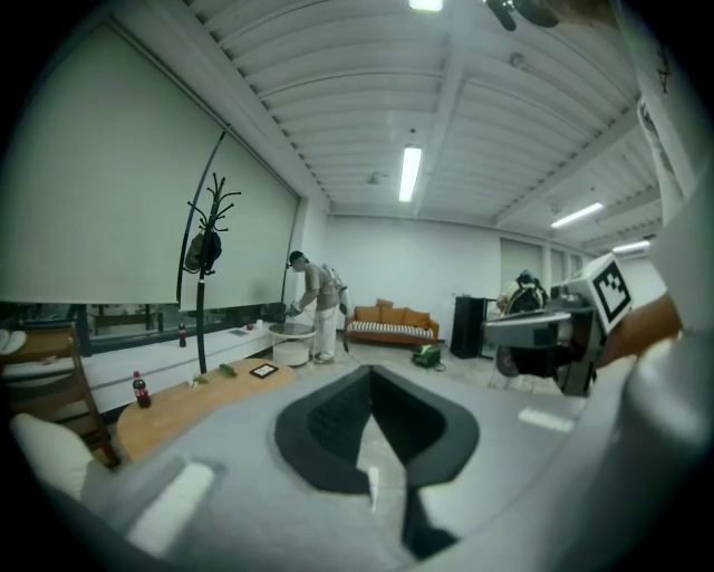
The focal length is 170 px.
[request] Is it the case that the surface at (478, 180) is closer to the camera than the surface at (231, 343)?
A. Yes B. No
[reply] B. No
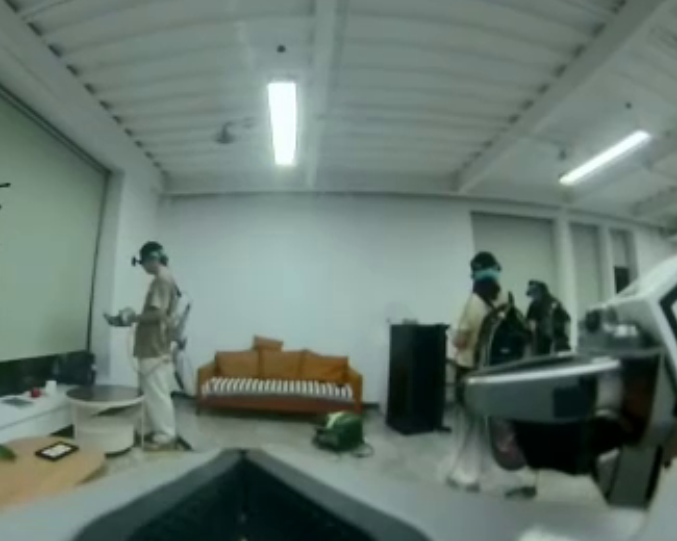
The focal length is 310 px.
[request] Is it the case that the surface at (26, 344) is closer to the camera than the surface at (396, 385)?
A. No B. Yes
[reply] B. Yes
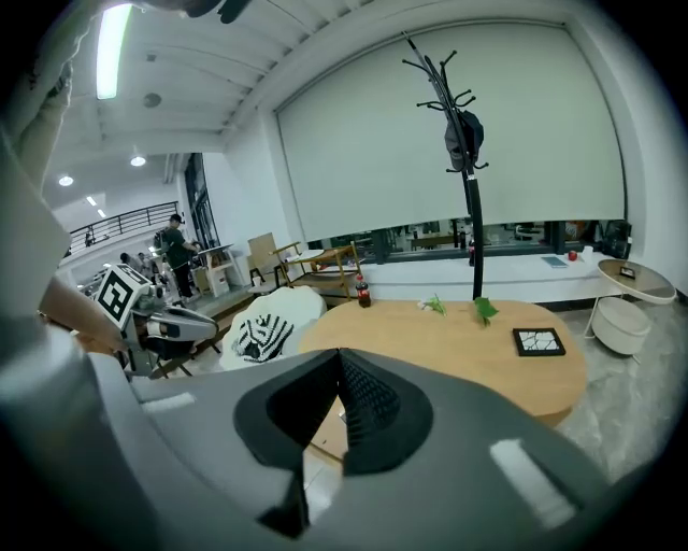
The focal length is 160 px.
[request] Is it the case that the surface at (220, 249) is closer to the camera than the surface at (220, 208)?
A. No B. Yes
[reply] B. Yes
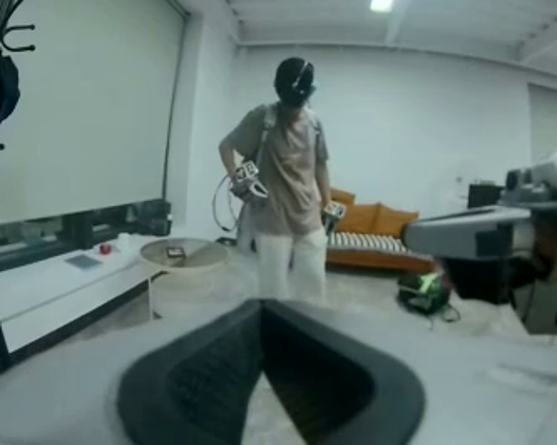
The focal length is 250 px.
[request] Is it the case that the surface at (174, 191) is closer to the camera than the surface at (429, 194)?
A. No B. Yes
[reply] B. Yes
